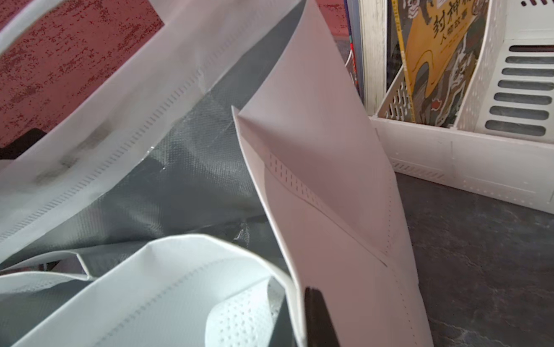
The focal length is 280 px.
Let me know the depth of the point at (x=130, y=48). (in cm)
57.6 centimetres
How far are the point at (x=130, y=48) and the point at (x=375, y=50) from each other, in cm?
49.3 centimetres
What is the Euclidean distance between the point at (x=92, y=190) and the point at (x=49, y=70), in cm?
51.8 centimetres
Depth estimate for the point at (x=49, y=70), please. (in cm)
51.4 centimetres
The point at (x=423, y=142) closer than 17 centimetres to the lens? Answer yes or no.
No
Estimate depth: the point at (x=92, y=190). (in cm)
13.9 centimetres
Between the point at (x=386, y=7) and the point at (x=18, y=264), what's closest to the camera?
The point at (x=18, y=264)
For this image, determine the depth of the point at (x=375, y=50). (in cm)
32.5 centimetres
